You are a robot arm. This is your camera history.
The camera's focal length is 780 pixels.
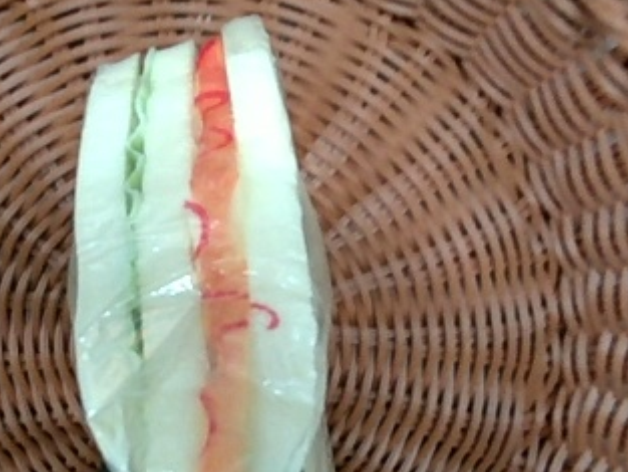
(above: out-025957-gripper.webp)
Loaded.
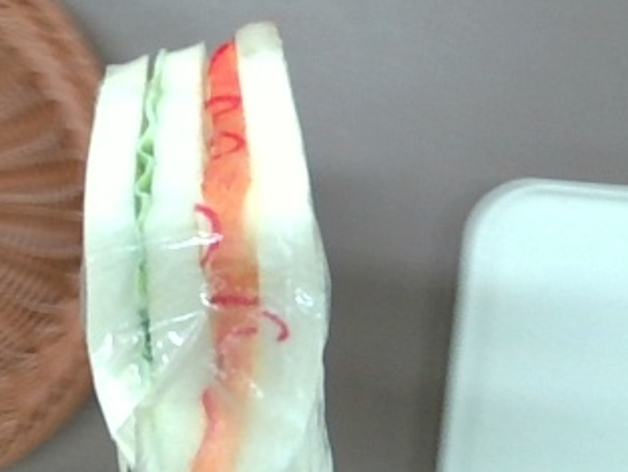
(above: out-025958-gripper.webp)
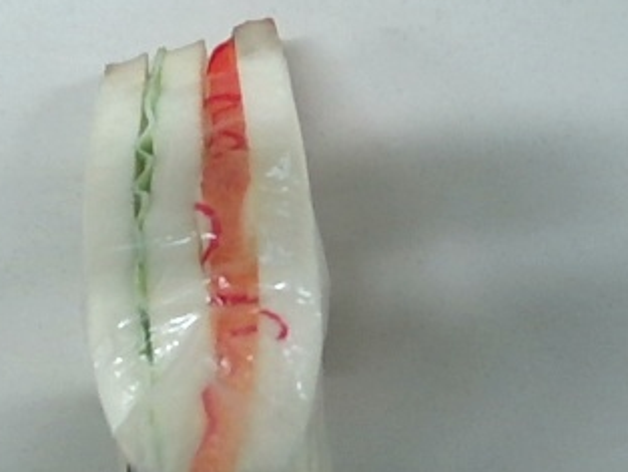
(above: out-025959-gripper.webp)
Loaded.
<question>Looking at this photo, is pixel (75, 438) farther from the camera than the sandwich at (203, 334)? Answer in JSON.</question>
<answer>{"answer": true}</answer>
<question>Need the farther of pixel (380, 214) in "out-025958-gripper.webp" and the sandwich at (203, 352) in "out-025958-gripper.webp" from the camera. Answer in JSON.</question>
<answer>{"answer": "pixel (380, 214) in \"out-025958-gripper.webp\""}</answer>
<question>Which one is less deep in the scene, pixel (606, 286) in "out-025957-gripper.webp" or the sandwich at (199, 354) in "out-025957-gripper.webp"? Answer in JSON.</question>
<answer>{"answer": "sandwich at (199, 354) in \"out-025957-gripper.webp\""}</answer>
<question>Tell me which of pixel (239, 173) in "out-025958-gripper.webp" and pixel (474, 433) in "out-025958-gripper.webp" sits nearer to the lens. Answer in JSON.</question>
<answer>{"answer": "pixel (239, 173) in \"out-025958-gripper.webp\""}</answer>
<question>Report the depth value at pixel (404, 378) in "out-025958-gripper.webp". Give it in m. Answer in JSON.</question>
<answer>{"answer_m": 0.429}</answer>
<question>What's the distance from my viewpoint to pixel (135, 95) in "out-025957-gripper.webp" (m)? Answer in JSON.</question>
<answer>{"answer_m": 0.166}</answer>
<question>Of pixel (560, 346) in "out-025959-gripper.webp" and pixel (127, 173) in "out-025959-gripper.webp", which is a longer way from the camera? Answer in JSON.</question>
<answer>{"answer": "pixel (560, 346) in \"out-025959-gripper.webp\""}</answer>
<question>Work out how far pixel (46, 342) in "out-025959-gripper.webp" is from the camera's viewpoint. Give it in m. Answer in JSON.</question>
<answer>{"answer_m": 0.240}</answer>
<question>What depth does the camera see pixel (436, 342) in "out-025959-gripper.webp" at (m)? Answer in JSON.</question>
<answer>{"answer_m": 0.252}</answer>
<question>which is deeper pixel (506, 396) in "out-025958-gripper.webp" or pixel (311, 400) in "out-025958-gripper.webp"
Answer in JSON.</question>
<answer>{"answer": "pixel (506, 396) in \"out-025958-gripper.webp\""}</answer>
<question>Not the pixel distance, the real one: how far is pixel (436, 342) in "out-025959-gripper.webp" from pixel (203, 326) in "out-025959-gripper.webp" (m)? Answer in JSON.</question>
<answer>{"answer_m": 0.126}</answer>
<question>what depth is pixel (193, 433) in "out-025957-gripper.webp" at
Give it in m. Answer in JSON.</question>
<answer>{"answer_m": 0.139}</answer>
